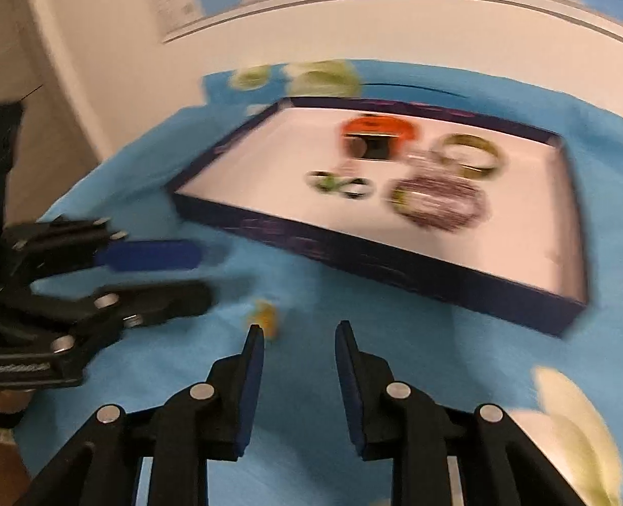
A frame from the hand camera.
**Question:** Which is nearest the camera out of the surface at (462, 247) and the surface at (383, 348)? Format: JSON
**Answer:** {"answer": "surface at (383, 348)"}

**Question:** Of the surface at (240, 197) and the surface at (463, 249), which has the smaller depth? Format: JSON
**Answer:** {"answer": "surface at (463, 249)"}

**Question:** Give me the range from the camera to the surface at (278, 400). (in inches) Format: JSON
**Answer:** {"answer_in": 5.3}

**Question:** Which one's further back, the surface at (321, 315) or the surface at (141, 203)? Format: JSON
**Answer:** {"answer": "surface at (141, 203)"}

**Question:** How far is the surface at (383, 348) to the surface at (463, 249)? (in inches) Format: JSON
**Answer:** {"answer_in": 3.2}

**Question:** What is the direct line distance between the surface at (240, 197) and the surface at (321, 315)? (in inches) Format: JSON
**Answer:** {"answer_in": 5.2}

